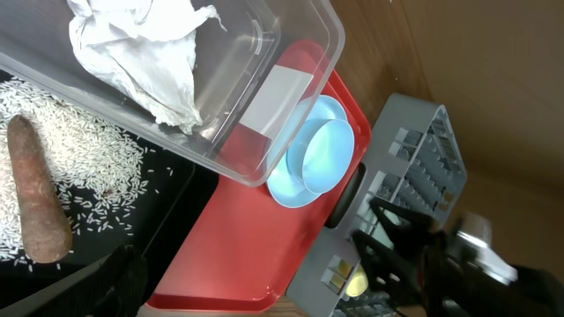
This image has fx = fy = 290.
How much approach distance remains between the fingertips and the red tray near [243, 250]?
It's 10.6 in.
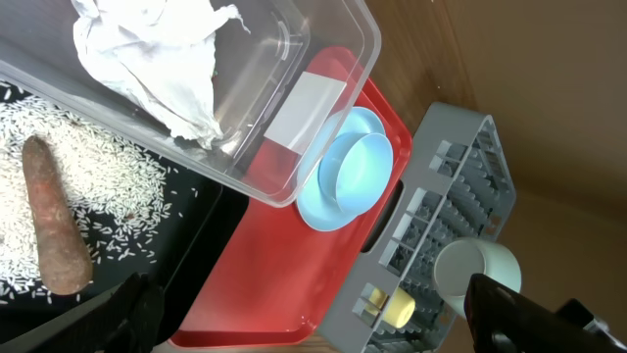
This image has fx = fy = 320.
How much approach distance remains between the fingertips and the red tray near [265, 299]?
It's 10.4 in.
